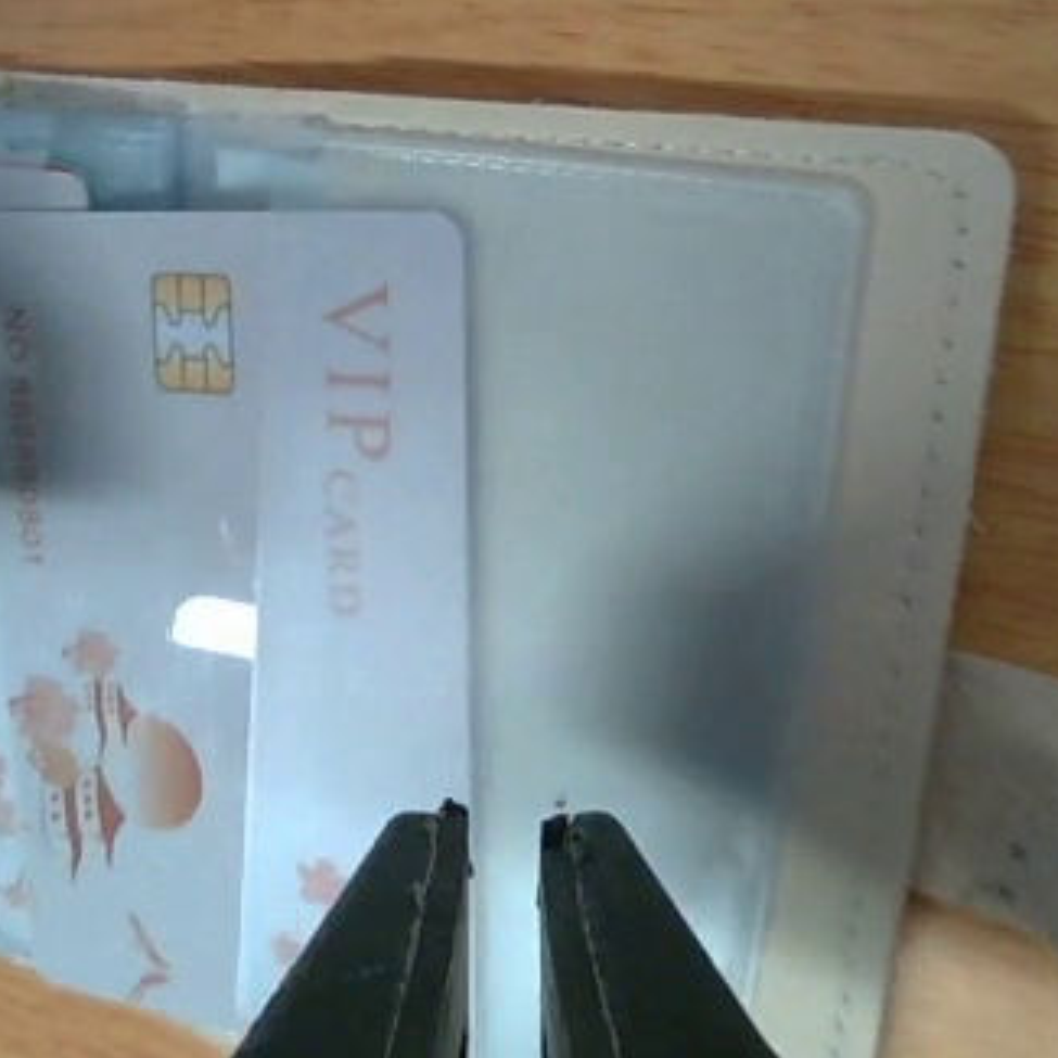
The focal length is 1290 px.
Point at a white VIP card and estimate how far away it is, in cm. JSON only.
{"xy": [226, 395], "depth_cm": 12.3}
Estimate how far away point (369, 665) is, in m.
0.121
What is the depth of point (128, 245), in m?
0.123
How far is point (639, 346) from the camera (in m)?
0.106
